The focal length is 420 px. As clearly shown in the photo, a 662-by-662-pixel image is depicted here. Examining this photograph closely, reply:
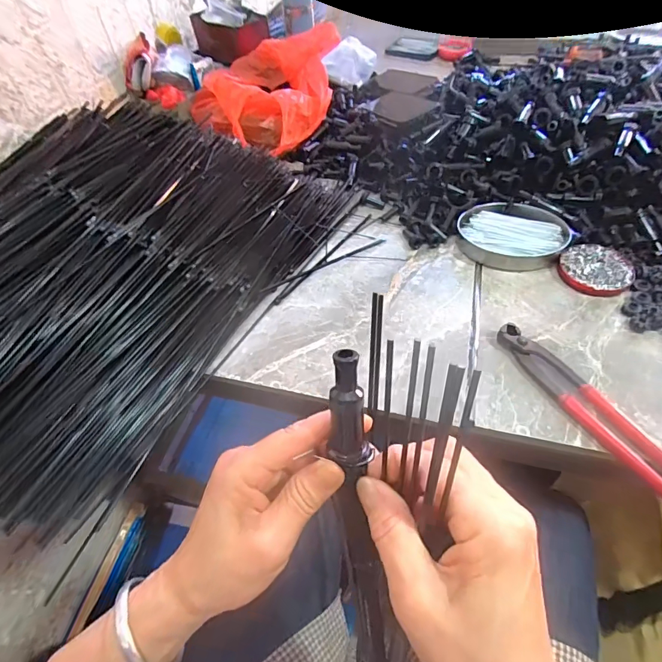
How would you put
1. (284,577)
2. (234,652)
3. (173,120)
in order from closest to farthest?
(234,652)
(284,577)
(173,120)

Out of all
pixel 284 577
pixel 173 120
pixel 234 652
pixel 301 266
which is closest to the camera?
pixel 234 652

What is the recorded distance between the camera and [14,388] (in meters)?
0.396

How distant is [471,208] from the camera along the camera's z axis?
0.573 meters

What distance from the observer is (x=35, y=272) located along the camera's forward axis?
1.512ft

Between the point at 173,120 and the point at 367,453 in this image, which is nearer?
the point at 367,453

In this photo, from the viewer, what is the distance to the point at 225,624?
1.372 feet

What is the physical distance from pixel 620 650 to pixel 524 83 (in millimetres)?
784

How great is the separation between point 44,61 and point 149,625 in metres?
0.766

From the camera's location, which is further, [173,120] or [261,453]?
[173,120]

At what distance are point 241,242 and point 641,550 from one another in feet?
2.030

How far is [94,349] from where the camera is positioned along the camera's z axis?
43.4 centimetres

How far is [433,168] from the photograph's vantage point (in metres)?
0.625

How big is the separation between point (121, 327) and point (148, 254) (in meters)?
0.092

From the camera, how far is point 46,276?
0.458 meters

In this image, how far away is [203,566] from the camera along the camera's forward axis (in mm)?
219

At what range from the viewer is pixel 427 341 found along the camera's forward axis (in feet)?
1.502

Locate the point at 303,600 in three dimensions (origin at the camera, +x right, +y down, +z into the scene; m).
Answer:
(-0.031, 0.295, 0.457)

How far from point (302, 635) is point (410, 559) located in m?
0.320

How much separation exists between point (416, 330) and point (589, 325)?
0.624 feet

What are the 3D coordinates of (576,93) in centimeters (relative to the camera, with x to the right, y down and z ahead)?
(35.3, -34.3, 60.1)

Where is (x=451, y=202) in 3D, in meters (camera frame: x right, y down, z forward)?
(0.165, -0.176, 0.570)

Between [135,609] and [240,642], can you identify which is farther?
[240,642]
